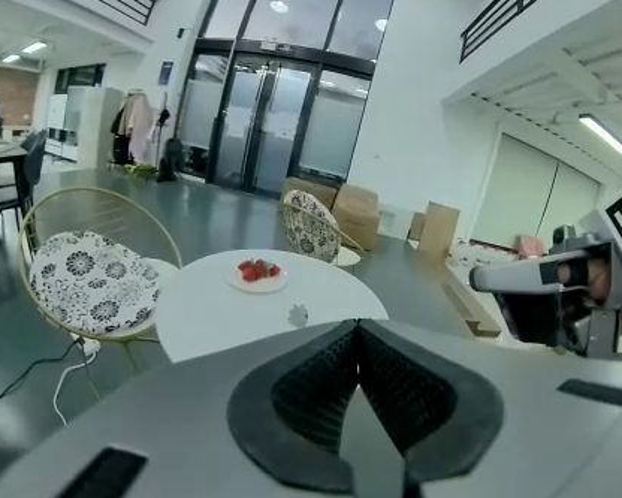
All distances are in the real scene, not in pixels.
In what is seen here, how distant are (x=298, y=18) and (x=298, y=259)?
4510 mm

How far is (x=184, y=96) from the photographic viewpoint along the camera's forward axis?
11.873 feet

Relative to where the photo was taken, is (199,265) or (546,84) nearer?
(199,265)

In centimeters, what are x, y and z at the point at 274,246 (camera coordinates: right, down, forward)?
(-41.7, -3.0, 261.0)

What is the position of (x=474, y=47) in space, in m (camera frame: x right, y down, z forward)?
(2.225, -2.811, 1.863)

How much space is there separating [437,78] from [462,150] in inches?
50.12

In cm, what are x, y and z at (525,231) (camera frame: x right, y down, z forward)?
(411.0, -18.5, 320.9)

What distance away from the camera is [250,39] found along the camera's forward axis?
9.939ft

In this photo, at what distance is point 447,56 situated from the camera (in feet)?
7.758

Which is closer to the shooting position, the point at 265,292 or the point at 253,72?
the point at 265,292

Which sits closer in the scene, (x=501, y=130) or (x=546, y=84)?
(x=546, y=84)

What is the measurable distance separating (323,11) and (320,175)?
3.029 metres

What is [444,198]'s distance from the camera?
3.266m

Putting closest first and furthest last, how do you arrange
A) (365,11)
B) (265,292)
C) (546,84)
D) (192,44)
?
1. (265,292)
2. (546,84)
3. (365,11)
4. (192,44)

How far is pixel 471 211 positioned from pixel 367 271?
2501 millimetres

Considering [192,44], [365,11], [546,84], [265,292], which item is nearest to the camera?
[265,292]

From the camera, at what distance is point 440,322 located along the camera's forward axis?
1.730 meters

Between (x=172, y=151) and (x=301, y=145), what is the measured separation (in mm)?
2345

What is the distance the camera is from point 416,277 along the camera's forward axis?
2.457m

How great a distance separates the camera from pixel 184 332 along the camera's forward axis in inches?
14.83

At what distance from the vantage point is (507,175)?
2.944 metres

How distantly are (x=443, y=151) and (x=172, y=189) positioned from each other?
4448mm

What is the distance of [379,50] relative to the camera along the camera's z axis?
268.9 centimetres
